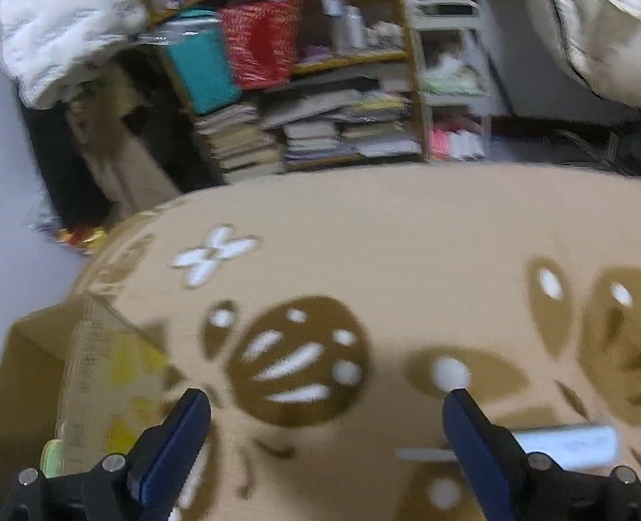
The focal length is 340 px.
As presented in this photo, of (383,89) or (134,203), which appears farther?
(134,203)

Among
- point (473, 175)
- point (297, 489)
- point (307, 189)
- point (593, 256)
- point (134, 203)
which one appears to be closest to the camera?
point (297, 489)

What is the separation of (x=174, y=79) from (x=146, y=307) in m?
0.82

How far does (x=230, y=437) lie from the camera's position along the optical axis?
219 millimetres

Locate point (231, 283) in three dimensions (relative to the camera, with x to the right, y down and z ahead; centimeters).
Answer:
(-8.7, 2.1, 32.1)

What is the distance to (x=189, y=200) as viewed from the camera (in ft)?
1.58

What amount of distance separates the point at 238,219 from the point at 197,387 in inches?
8.37

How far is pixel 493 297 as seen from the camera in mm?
242

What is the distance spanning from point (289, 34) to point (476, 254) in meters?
0.77

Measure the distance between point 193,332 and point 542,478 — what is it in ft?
0.96

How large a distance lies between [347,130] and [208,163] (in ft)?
1.54

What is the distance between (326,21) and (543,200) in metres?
0.88

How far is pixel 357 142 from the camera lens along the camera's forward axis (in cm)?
103.7

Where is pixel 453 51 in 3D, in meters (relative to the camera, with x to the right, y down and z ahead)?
(0.383, -0.636, 0.803)

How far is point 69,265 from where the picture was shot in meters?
1.04

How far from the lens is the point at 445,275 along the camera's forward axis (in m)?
0.27

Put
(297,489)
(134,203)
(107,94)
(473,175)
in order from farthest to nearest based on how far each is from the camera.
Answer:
(134,203), (107,94), (473,175), (297,489)

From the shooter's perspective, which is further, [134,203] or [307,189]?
[134,203]

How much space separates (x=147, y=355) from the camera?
24.9 centimetres

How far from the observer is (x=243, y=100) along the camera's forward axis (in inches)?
36.30

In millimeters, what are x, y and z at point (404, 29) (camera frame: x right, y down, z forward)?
(217, -632, 732)

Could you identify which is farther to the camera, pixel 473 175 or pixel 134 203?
pixel 134 203

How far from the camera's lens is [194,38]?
70.6 centimetres
